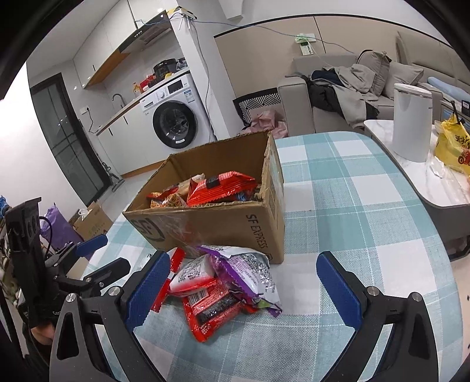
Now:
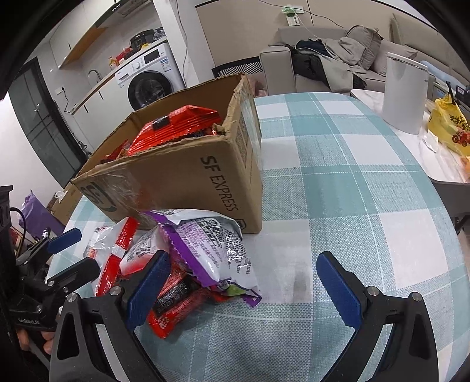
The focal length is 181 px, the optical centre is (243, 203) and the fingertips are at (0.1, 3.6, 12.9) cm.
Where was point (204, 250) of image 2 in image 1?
[247, 275]
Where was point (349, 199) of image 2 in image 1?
[352, 236]
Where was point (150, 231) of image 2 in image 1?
[197, 260]
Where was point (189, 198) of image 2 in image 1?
[231, 237]
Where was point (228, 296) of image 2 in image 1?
[257, 308]
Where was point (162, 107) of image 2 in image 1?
[199, 154]
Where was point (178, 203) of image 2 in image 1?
[223, 241]
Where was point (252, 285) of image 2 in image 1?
[276, 300]
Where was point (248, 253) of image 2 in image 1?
[273, 278]
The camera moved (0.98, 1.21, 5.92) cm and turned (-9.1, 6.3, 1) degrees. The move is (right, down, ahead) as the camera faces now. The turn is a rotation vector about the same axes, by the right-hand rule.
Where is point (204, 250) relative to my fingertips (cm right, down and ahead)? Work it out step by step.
Same point in image 1: (247, 275)
Lens distortion: too large to triangulate
Depth by eye ≈ 9.9 cm
Right of the camera ≈ -2.2 cm
Down from the camera ≈ 2.7 cm
Offset = (right, down, depth) - fingertips = (-2.2, 2.7, 9.9) - (0.1, 3.6, 12.9) = (-2.3, -0.9, -3.0) cm
Is that point where the fingertips would close? maybe
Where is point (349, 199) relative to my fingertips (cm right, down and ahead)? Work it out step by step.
Same point in image 1: (352, 236)
Lens distortion: too large to triangulate
Depth by eye ≈ 17.7 cm
Right of the camera ≈ 11.9 cm
Down from the camera ≈ -0.4 cm
Offset = (right, down, depth) - fingertips = (11.9, -0.4, 17.7) - (0.1, 3.6, 12.9) = (11.8, -4.0, 4.8) cm
Is that point where the fingertips would close? no
